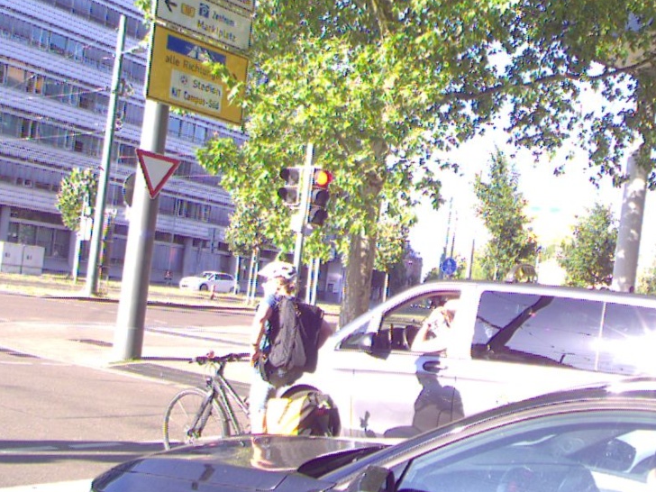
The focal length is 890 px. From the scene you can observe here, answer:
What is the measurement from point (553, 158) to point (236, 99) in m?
6.36

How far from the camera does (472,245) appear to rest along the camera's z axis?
183 ft

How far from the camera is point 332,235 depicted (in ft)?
51.8

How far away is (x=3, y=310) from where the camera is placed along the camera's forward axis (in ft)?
79.4

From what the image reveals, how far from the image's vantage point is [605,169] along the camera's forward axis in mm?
18101

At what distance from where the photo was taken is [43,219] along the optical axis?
2787 inches

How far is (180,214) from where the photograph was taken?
7992cm

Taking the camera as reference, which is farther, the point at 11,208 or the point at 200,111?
the point at 11,208

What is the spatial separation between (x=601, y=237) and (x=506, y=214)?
8.50m

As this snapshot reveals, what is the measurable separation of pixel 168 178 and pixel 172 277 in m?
64.5

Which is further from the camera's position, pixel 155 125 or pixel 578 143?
pixel 155 125

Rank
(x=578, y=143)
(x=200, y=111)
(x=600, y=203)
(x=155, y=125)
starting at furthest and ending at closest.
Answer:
(x=155, y=125)
(x=600, y=203)
(x=578, y=143)
(x=200, y=111)

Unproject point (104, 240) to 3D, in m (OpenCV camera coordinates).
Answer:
(-7.91, -0.16, 33.10)

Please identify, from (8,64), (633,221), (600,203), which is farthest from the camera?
(8,64)

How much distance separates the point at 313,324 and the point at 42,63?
66.9 meters

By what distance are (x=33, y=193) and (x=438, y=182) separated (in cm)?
5766

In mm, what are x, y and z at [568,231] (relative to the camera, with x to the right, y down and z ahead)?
(13268, -803, 47927)

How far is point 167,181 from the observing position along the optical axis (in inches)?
604

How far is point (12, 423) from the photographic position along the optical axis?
8702 mm

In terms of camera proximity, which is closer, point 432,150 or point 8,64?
point 432,150

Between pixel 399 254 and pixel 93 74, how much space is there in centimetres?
3367

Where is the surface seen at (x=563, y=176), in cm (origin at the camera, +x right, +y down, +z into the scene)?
(472, -134, 1747)

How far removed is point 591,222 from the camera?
45282mm
